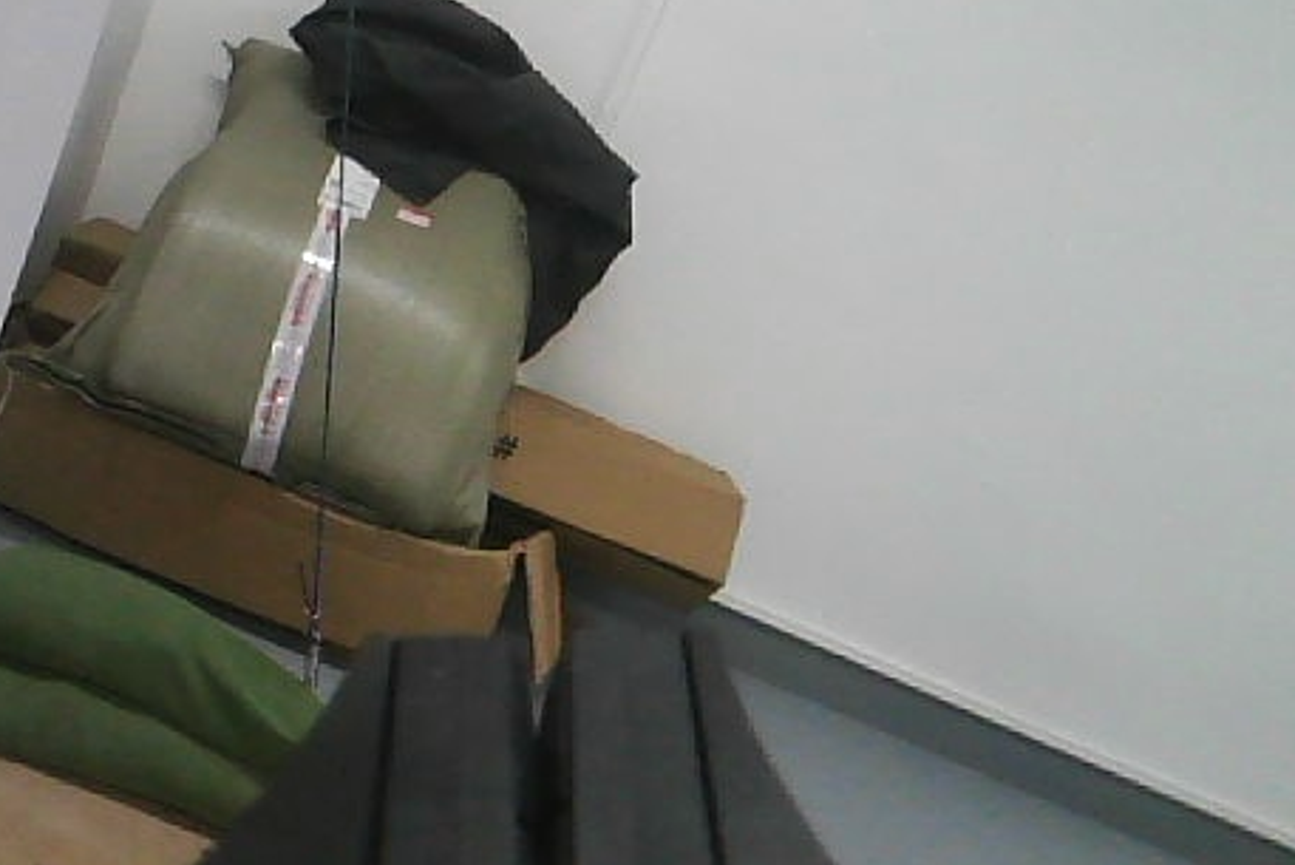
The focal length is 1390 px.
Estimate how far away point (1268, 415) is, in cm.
240.9
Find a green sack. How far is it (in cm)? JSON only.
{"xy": [77, 619], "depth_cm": 152.2}
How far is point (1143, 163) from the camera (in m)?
2.325
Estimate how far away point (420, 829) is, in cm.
8.4
